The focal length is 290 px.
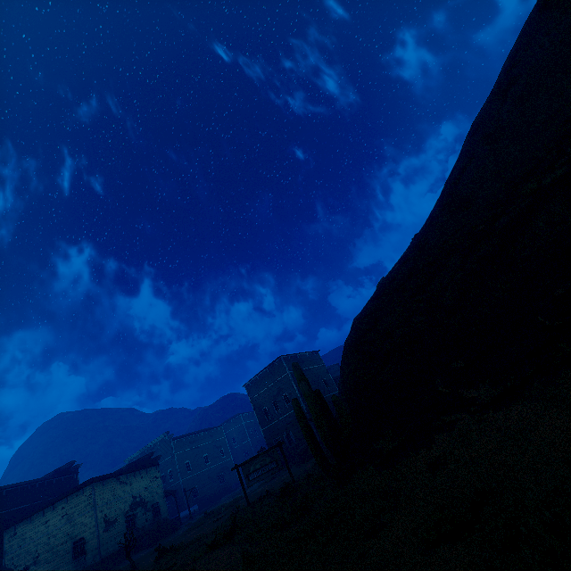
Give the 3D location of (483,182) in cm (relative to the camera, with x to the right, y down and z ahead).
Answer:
(845, -441, 1221)

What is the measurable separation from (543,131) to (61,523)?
4471 cm

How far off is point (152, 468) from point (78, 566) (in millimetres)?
10503

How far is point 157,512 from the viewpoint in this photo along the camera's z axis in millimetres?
34219

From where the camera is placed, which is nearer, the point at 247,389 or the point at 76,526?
the point at 76,526

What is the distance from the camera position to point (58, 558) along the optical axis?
84.4 ft

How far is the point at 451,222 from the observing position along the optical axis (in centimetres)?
1252

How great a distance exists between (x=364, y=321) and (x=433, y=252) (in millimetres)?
4364

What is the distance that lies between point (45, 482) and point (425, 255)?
48.3m

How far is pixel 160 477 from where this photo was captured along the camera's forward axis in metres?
35.7

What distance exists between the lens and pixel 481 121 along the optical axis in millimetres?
13516

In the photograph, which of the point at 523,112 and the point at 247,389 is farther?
the point at 247,389

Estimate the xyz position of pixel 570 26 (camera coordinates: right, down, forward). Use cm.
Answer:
(1028, -935, 1030)

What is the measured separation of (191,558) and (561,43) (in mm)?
23068

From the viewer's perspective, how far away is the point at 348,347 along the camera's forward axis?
13.7m

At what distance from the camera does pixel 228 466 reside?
5378 cm

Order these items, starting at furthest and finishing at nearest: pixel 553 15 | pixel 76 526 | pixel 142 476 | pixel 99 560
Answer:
pixel 142 476
pixel 76 526
pixel 99 560
pixel 553 15

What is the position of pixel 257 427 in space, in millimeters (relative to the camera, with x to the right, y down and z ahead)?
(-7217, 36542, 73312)

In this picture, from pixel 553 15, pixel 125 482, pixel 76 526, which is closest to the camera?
pixel 553 15

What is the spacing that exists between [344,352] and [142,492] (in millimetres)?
33240

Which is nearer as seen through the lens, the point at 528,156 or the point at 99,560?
the point at 528,156

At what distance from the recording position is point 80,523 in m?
26.4

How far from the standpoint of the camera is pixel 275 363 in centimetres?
3600
